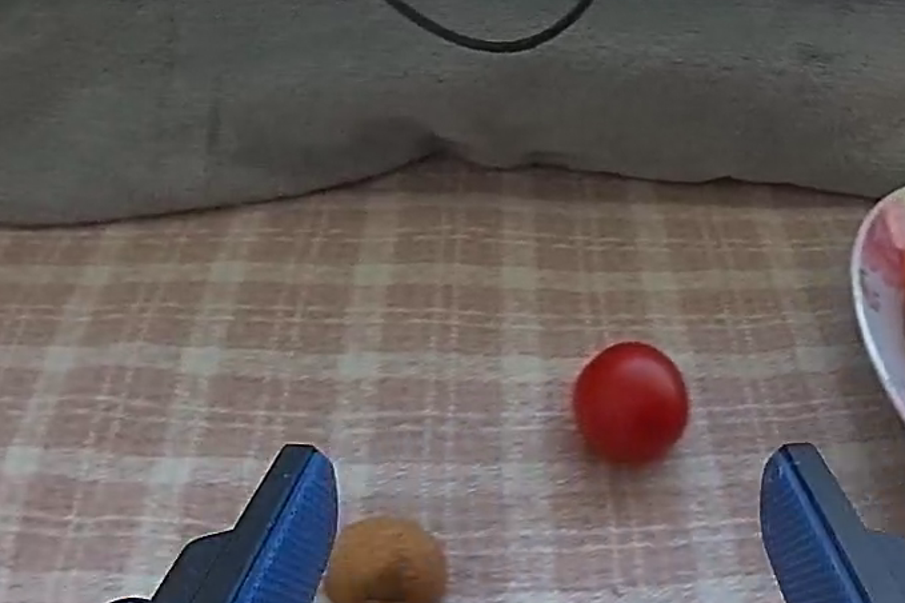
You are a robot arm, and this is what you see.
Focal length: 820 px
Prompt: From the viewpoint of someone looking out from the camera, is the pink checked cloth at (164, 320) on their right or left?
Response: left

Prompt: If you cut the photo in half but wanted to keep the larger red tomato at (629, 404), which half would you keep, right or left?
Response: right

